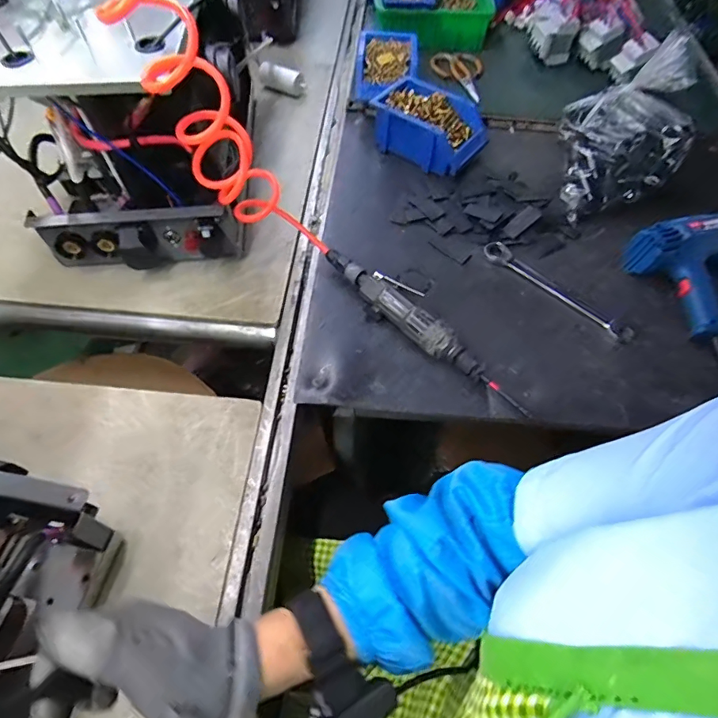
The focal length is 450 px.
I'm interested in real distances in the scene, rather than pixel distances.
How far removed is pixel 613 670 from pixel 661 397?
0.466 m

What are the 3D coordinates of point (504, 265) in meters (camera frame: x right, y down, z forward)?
(0.212, -0.136, 0.665)

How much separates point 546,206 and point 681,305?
0.252 m

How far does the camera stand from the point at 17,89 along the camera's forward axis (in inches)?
18.15

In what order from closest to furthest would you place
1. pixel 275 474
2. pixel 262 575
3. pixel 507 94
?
pixel 262 575
pixel 275 474
pixel 507 94

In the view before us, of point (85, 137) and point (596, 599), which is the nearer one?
point (596, 599)

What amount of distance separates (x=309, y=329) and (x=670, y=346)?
18.98 inches

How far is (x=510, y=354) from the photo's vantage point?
0.592 meters

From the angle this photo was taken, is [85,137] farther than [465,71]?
No

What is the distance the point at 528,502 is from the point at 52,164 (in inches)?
27.13

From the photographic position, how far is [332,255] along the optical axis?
0.641 meters

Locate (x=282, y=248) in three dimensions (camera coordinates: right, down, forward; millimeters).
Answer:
(-115, -164, 681)

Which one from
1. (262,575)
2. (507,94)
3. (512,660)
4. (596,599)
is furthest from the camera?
(507,94)

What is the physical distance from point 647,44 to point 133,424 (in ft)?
3.553

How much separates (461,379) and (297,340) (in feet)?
0.718

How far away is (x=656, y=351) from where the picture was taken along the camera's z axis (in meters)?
0.607

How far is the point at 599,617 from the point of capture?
209 millimetres

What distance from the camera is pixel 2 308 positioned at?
0.617 m

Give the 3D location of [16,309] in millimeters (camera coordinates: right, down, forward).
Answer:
(-468, -68, 618)

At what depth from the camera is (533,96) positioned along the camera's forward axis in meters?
0.976

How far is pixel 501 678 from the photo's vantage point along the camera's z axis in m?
0.242

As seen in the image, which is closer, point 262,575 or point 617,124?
point 262,575

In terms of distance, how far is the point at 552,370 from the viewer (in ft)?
1.933
